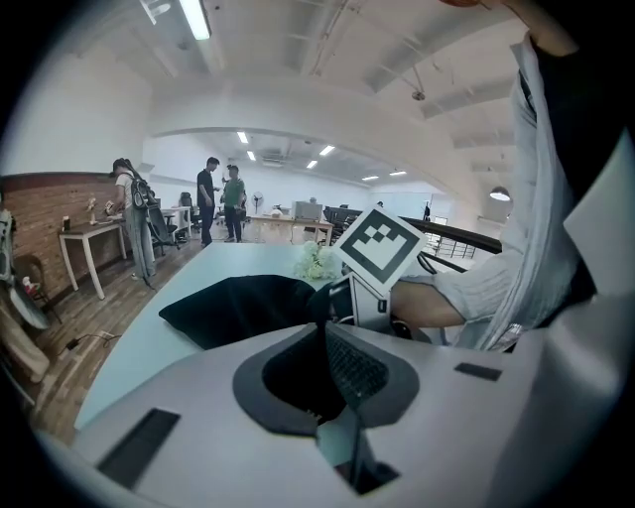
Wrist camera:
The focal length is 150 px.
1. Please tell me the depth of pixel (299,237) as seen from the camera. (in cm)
Around 444.4 cm.
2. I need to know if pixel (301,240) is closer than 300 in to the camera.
Yes.
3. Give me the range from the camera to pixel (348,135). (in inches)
86.8 in from the camera.
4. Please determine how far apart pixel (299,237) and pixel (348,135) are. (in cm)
approx 296.8 cm
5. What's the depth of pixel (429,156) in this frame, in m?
I'd estimate 2.730 m.
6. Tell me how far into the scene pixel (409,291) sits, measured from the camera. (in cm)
The depth is 13.4 cm.
